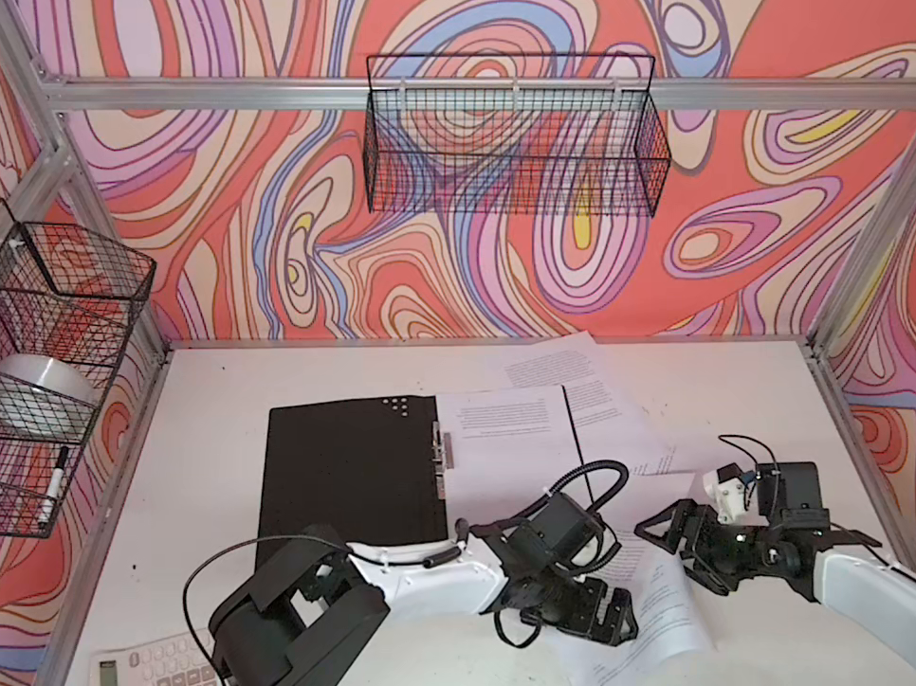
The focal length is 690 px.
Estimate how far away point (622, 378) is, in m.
1.200
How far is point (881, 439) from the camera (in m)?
1.128
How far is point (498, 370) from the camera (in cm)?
120.3
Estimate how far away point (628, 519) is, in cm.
99.9
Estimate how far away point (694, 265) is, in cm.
117.2
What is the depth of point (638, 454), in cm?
108.6
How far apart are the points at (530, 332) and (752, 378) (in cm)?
39.4
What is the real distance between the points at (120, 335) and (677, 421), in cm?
82.3
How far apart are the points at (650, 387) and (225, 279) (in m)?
0.742
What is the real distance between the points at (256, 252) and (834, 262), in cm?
96.4
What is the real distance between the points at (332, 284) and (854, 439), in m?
0.920
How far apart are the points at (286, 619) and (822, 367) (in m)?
1.113
